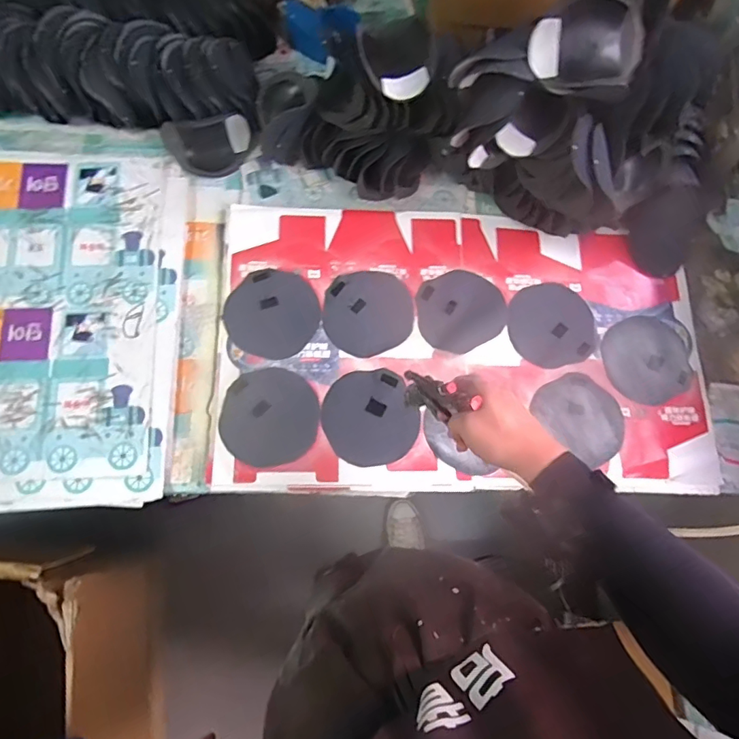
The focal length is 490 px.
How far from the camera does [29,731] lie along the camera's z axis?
1.067 m

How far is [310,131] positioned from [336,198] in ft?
0.377

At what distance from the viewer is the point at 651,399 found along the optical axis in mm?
817

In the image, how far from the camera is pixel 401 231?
2.815ft

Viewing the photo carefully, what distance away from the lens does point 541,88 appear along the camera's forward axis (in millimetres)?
660

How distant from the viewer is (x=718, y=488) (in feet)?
2.599

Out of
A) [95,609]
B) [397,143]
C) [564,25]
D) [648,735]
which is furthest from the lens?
[95,609]

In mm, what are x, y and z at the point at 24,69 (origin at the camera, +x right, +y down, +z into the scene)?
(-565, -492, 805)

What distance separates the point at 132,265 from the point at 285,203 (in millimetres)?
277

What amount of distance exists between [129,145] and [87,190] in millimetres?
114

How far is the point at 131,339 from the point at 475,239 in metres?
0.597

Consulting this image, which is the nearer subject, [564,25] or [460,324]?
[564,25]

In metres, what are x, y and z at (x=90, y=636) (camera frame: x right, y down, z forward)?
(-0.487, 0.465, 0.857)

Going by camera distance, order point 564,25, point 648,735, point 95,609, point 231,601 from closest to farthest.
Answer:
point 648,735 → point 564,25 → point 95,609 → point 231,601

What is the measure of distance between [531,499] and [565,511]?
4.1cm

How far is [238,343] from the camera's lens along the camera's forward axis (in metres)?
0.787

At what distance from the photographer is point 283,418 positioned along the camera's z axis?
75.6 centimetres

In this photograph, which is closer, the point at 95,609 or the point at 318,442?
the point at 318,442

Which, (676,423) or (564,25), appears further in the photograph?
(676,423)

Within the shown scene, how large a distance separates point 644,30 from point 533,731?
78.8cm

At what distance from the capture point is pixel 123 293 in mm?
797

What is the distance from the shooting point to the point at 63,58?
2.642 ft

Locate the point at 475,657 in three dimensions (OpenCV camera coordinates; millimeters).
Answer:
(72, 196, 335)
